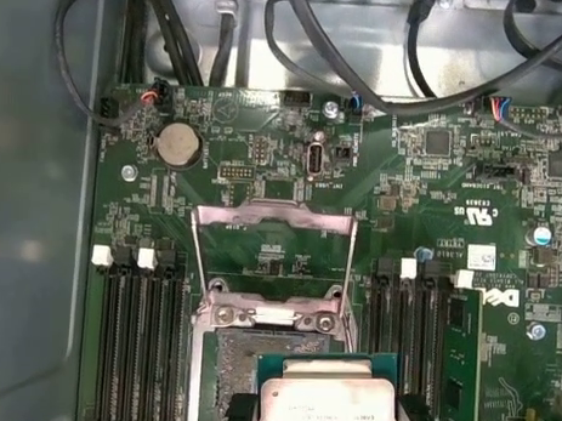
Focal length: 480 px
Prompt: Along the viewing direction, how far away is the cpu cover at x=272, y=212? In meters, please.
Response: About 0.225 m

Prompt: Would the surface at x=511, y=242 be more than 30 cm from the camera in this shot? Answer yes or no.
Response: No

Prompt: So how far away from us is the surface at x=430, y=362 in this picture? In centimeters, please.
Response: About 21.3 cm

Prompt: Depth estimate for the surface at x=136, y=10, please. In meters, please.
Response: About 0.256 m

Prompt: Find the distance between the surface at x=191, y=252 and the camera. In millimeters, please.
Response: About 228 mm

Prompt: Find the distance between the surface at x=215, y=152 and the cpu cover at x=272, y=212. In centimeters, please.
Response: About 4.0 cm

